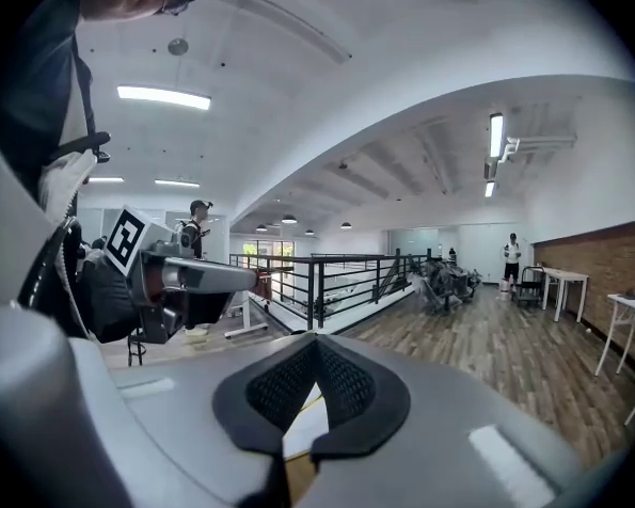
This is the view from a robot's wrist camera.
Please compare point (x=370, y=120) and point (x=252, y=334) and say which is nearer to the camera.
point (x=370, y=120)
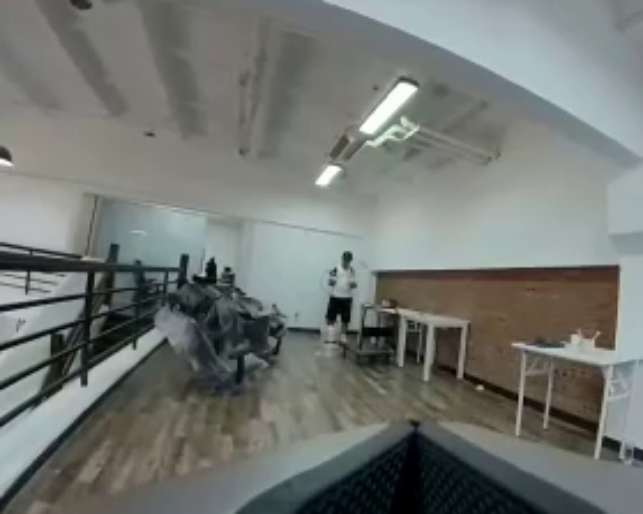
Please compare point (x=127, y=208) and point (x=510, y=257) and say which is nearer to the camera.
point (x=510, y=257)
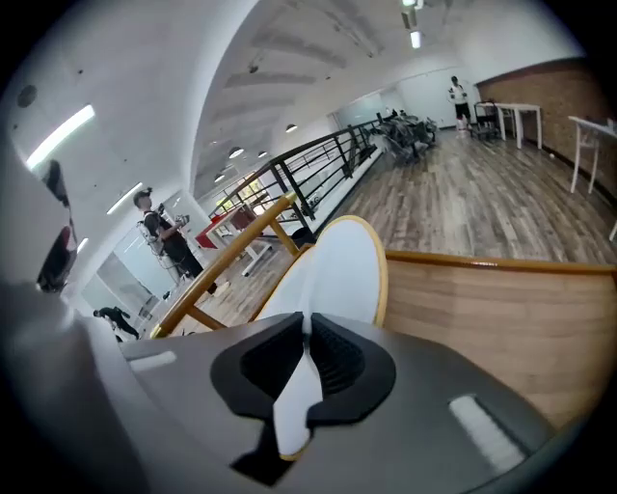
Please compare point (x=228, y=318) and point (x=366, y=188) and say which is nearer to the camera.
point (x=228, y=318)
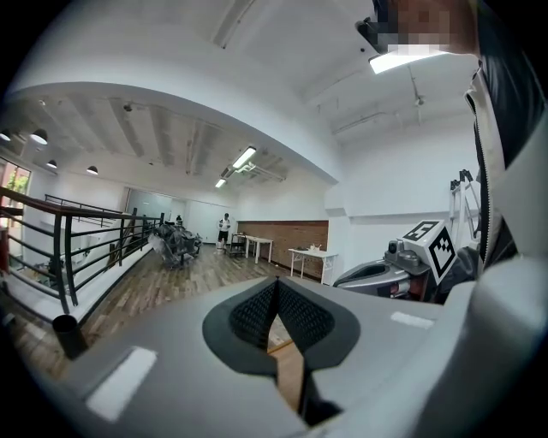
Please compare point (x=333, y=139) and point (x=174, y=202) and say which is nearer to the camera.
point (x=333, y=139)
